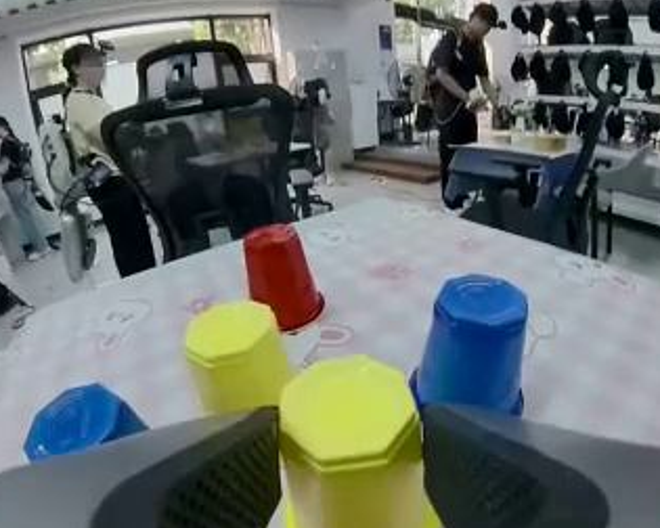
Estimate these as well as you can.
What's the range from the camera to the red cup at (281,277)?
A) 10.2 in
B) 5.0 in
A) 10.2 in
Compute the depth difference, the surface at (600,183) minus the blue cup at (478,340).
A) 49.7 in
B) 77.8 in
A) 49.7 in
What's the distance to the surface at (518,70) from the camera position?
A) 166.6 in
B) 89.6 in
B) 89.6 in
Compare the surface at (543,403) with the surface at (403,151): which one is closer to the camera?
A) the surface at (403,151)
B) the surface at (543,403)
B) the surface at (543,403)
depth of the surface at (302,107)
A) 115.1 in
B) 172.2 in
A) 115.1 in
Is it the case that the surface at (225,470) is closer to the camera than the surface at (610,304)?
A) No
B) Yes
B) Yes
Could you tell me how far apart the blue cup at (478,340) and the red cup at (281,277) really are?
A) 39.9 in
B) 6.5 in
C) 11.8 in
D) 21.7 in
B) 6.5 in
